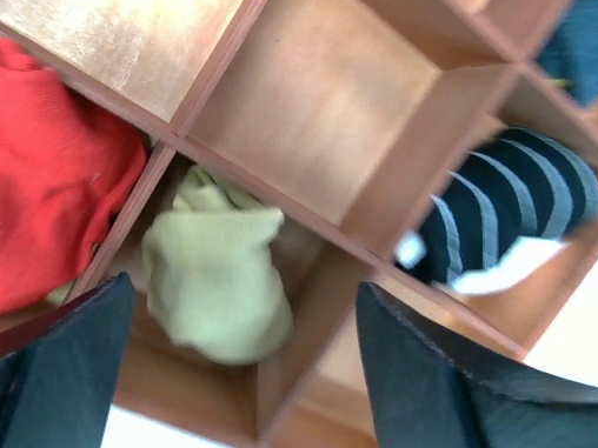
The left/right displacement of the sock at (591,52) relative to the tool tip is 12.8 cm to the right.
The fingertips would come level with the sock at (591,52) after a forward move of 8.2 cm.
